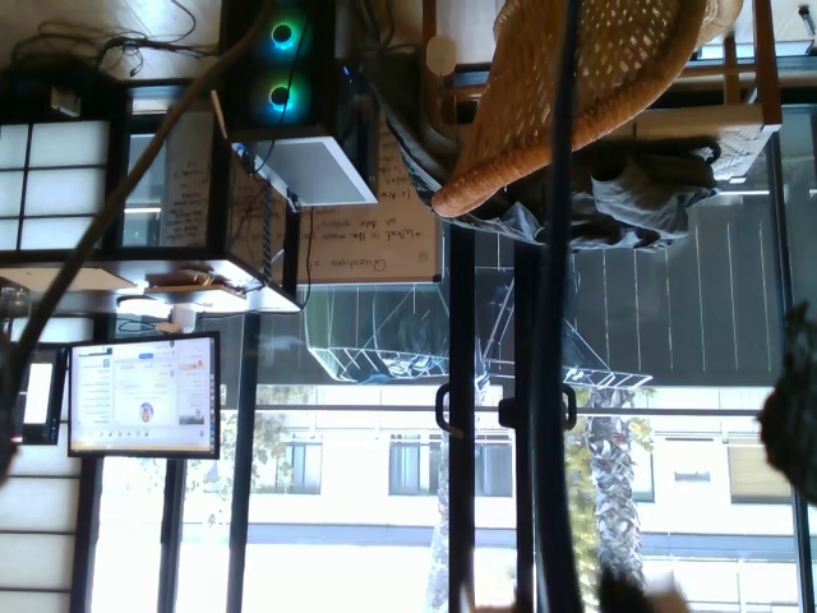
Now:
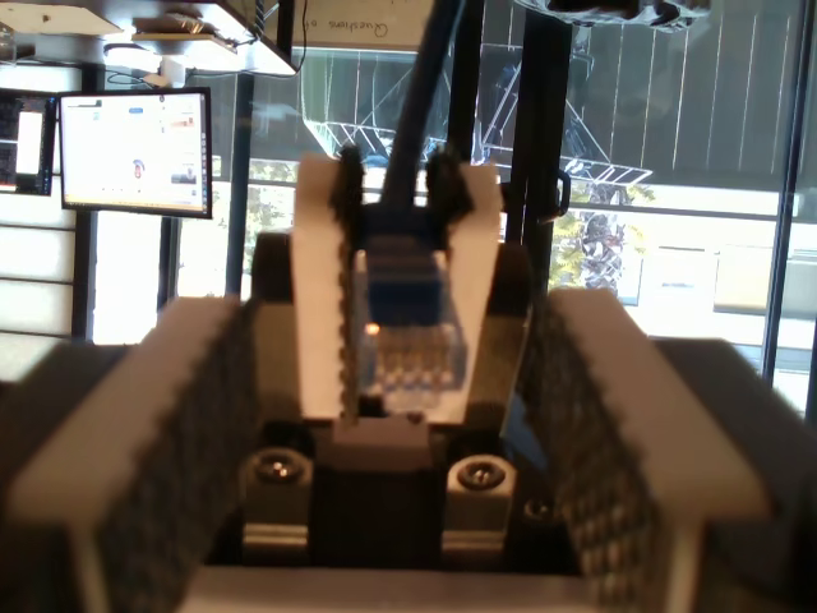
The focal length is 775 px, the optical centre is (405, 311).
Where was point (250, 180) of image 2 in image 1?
[257, 406]
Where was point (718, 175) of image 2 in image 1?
[717, 375]
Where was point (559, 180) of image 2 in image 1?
[564, 394]
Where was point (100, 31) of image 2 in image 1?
[113, 286]
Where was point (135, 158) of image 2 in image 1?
[144, 402]
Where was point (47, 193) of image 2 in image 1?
[54, 442]
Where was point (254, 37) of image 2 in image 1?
[262, 284]
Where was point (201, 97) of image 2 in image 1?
[210, 341]
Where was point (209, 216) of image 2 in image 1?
[217, 456]
